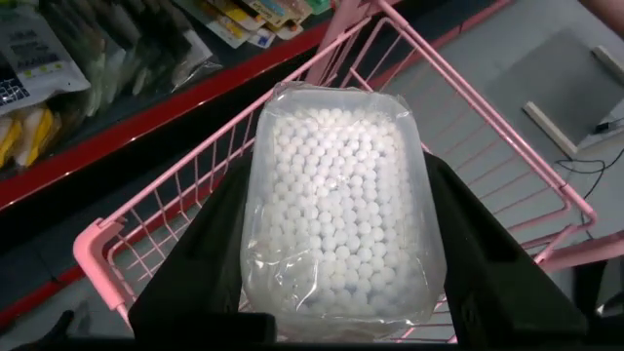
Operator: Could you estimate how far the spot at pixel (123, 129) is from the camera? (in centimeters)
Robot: 57.8 centimeters
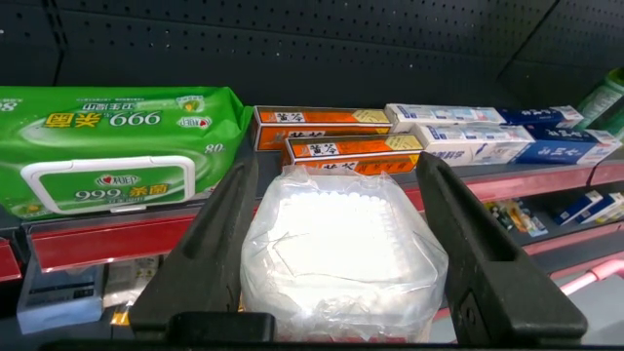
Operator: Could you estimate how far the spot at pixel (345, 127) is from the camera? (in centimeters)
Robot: 41.1 centimeters
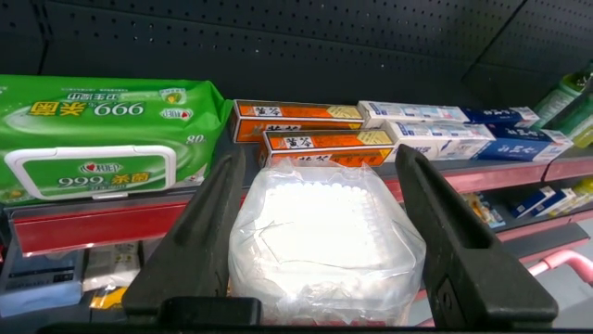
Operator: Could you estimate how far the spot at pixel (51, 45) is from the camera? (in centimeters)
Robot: 43.1 centimeters
